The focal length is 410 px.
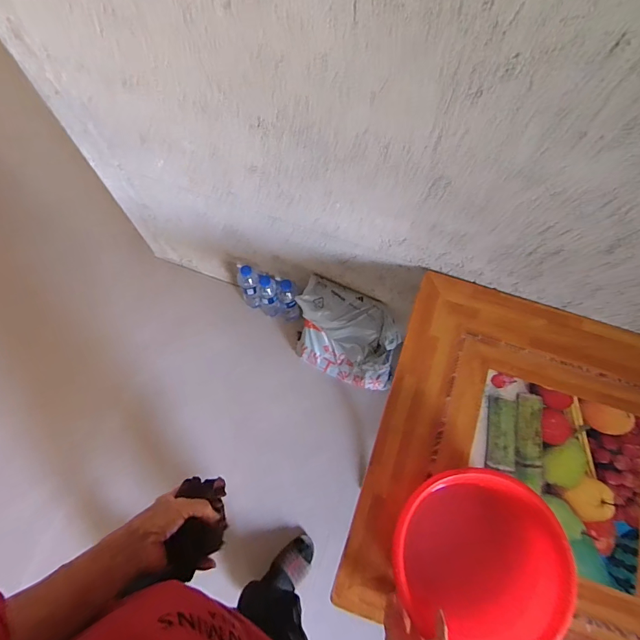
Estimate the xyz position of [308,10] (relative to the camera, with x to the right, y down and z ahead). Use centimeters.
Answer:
(-1.4, -38.0, 50.1)

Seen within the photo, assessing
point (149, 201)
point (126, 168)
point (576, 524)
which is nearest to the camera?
point (576, 524)

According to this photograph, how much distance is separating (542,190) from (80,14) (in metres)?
0.753

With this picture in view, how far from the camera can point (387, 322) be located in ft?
3.728

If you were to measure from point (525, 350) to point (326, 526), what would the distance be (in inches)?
29.58

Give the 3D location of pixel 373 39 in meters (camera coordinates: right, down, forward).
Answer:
(0.066, -0.348, 0.505)

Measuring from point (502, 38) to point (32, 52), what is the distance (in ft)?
2.599

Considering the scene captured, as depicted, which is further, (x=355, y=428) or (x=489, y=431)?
(x=355, y=428)

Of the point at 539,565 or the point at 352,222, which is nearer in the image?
the point at 539,565

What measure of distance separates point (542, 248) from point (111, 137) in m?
0.912

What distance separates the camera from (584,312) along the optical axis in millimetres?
860

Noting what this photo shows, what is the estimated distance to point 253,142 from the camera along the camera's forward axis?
74.2 cm

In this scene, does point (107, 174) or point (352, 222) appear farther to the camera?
point (107, 174)

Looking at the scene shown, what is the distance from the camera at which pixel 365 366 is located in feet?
3.618

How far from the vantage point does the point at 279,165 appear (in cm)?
77.8

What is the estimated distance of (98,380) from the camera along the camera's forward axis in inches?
58.29

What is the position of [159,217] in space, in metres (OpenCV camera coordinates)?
(-0.467, -0.297, 1.186)

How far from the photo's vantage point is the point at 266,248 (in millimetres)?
1105

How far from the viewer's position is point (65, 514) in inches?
50.11

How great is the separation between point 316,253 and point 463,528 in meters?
0.670

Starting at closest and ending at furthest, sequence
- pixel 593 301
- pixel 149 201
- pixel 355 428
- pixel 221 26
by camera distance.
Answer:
pixel 221 26
pixel 593 301
pixel 149 201
pixel 355 428

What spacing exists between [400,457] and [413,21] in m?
0.686

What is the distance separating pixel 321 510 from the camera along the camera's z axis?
122.2 centimetres
